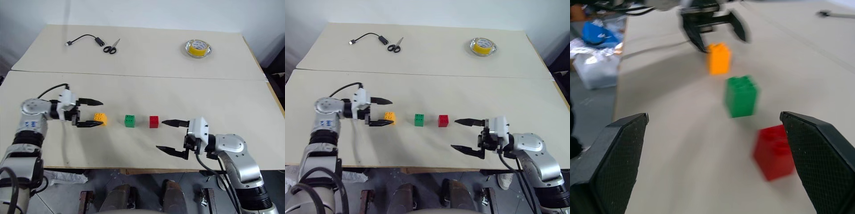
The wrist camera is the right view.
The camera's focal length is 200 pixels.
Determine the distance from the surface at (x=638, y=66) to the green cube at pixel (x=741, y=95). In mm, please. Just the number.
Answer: 199
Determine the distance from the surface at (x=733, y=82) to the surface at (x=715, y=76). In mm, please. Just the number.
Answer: 87
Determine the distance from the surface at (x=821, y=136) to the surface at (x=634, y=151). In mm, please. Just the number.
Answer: 73
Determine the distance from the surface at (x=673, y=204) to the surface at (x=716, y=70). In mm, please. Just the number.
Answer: 214
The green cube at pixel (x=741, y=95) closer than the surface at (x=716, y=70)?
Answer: Yes.
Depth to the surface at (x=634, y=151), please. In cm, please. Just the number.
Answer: 8.1
